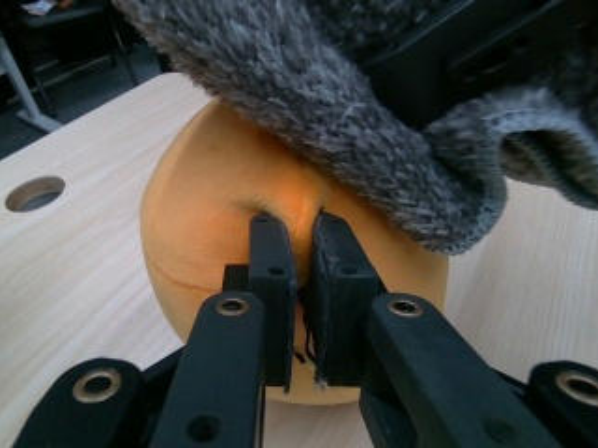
* **nearer of the surface at column 531, row 350 and the cloth @ column 348, row 103:** The cloth @ column 348, row 103.
* **the surface at column 307, row 83 z distance from camera:** 0.083 m.
* **viewer distance to the surface at column 505, row 17:** 0.089 m.
* **the surface at column 79, row 55 camera range:** 2.062 m.
* **the surface at column 326, row 228 distance from viewpoint:** 0.095 m.
